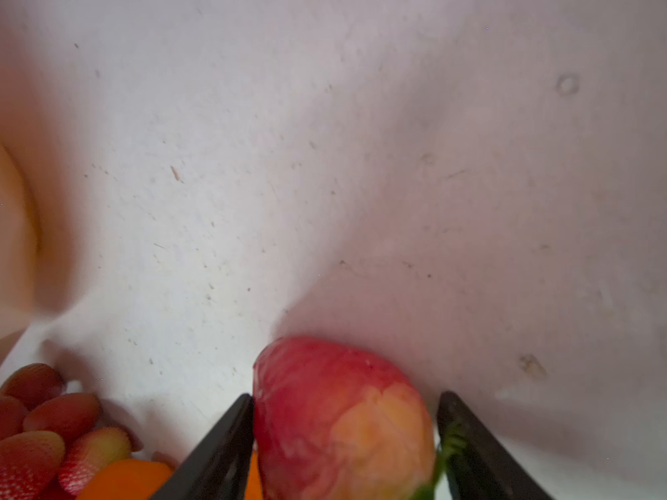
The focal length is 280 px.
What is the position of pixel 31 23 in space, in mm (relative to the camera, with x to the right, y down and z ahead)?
(-148, -105, 142)

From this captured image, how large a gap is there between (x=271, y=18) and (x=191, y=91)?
4.1 centimetres

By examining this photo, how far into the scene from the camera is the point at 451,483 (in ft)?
0.279

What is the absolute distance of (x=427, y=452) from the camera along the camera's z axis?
0.264 ft

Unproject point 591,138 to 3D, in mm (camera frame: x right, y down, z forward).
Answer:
(61, -25, 64)

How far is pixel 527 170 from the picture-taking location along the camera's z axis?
0.070 meters

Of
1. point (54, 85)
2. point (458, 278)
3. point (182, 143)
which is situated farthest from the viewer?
point (54, 85)

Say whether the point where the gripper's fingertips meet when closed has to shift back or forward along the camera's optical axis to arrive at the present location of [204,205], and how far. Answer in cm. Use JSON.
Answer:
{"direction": "forward", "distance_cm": 2.5}

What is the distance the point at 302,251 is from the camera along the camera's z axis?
0.345ft

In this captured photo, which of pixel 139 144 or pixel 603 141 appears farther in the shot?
pixel 139 144

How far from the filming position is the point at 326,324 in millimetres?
109

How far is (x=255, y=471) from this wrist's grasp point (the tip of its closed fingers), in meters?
0.037

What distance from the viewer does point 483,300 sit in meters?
0.083

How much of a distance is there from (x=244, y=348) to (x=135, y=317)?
0.080m

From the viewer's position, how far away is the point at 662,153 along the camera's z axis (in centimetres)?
5.9

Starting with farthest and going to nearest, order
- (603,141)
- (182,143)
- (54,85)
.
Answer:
(54,85), (182,143), (603,141)

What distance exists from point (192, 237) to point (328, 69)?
8.7cm

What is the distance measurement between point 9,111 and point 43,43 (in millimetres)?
56

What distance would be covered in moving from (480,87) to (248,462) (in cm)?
12.1

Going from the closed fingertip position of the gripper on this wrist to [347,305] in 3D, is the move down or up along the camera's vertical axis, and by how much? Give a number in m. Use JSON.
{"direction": "up", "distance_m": 0.031}

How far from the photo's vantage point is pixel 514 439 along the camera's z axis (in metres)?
0.088

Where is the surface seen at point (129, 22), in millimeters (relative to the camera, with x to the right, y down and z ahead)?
(-81, -86, 115)

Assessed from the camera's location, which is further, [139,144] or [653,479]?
[139,144]

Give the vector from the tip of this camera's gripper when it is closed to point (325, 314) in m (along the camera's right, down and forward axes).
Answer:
(-0.005, -0.027, 0.014)

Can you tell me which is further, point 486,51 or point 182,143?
point 182,143

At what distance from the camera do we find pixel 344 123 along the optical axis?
8.7cm

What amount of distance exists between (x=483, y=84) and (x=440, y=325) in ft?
0.217
